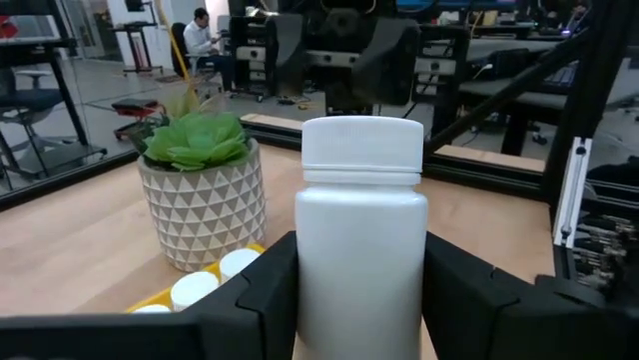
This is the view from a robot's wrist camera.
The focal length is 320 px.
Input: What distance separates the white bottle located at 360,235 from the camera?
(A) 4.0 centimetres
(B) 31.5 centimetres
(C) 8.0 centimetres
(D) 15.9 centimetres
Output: (C) 8.0 centimetres
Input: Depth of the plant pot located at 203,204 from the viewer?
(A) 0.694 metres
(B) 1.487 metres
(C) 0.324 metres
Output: (C) 0.324 metres
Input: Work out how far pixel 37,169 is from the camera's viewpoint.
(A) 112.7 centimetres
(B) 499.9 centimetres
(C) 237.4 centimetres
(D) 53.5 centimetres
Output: (C) 237.4 centimetres
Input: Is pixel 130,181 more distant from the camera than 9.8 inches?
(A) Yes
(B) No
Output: (A) Yes
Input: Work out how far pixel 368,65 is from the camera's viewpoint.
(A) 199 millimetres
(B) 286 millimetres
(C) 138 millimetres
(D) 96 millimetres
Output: (A) 199 millimetres
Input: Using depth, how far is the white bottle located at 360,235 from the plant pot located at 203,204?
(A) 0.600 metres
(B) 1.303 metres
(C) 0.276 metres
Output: (C) 0.276 metres
